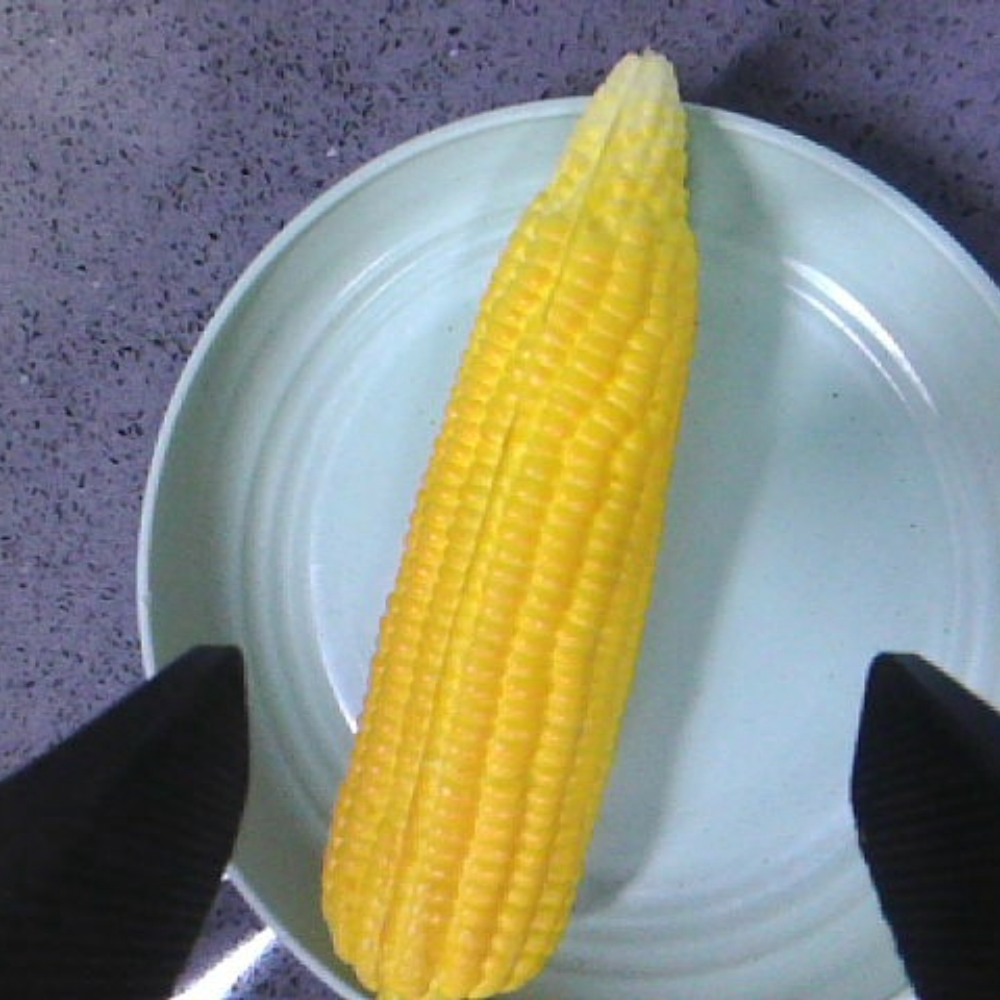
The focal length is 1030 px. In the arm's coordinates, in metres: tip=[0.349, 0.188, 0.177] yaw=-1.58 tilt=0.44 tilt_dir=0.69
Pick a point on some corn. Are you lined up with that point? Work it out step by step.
Corn: at (469, 796)
Going straight down, the gripper lands at: (688, 597)
Offset right in the picture ≈ -0.032 m
Offset up in the picture ≈ -0.031 m
Picture right, in the arm's axes = (cos(yaw), sin(yaw)) = (cos(-1.58), sin(-1.58)) = (-0.009, -1.000)
Picture up, in the arm's axes = (-sin(yaw), cos(yaw)) = (1.000, -0.009)
Move = offset right · picture right + offset up · picture up = -0.032 · (-0.009, -1.000) + (-0.031) · (1.000, -0.009) = (-0.031, 0.032) m
New position = tip + move = (0.349, 0.188) + (-0.031, 0.032) = (0.318, 0.220) m
Length of the move = √((-0.031)² + 0.032²) = 0.045 m
Lined up (within 0.02 m)? 0.045 ≥ 0.02, so no
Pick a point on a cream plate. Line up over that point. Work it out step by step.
Cream plate: at (882, 490)
Going straight down, the gripper lands at: (688, 597)
Offset right in the picture ≈ 0.037 m
Offset up in the picture ≈ 0.023 m
Picture right, in the arm's axes = (cos(yaw), sin(yaw)) = (cos(-1.58), sin(-1.58)) = (-0.009, -1.000)
Picture up, in the arm's axes = (-sin(yaw), cos(yaw)) = (1.000, -0.009)
Move = offset right · picture right + offset up · picture up = 0.037 · (-0.009, -1.000) + 0.023 · (1.000, -0.009) = (0.023, -0.037) m
New position = tip + move = (0.349, 0.188) + (0.023, -0.037) = (0.372, 0.151) m
Length of the move = √(0.023² + (-0.037)²) = 0.044 m
Lined up before the move (within 0.02 m)? 0.044 ≥ 0.02, so no
